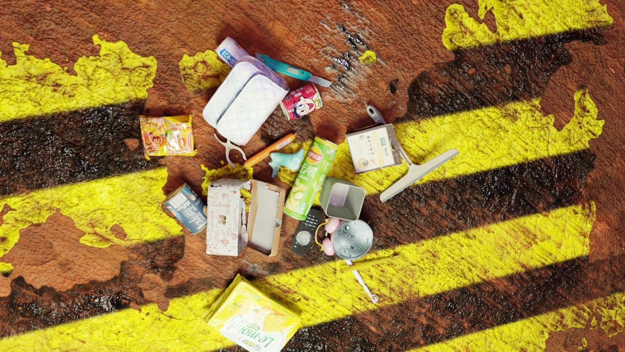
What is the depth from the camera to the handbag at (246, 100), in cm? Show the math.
Opposite edges: (270, 68), (219, 134)
True size across the view ≈ 19.5 cm
Size in pixels = √((270 − 219)² + (134 − 68)²) = 83 px
Focal length ≈ 450 px
Depth = focal length × true size ÷ size in pixels = 450 × 19.5 ÷ 83 = 105.7 cm
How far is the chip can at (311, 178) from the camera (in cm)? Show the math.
Opposite edges: (327, 140), (291, 217)
True size across the view ≈ 22.1 cm
Size in pixels = √((327 − 291)² + (217 − 140)²) = 85 px
Depth = focal length × true size ÷ size in pixels = 450 × 22.1 ÷ 85 = 117.0 cm
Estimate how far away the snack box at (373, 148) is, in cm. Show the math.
Opposite edges: (350, 152), (398, 142)
True size across the view ≈ 13.0 cm
Size in pixels = √((398 − 350)² + (152 − 142)²) = 49 px
Depth = focal length × true size ÷ size in pixels = 450 × 13.0 ÷ 49 = 119.4 cm
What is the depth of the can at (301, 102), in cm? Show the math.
Opposite edges: (282, 110), (319, 93)
True size across the view ≈ 10.1 cm
Size in pixels = √((319 − 282)² + (110 − 93)²) = 41 px
Depth = focal length × true size ÷ size in pixels = 450 × 10.1 ÷ 41 = 110.9 cm
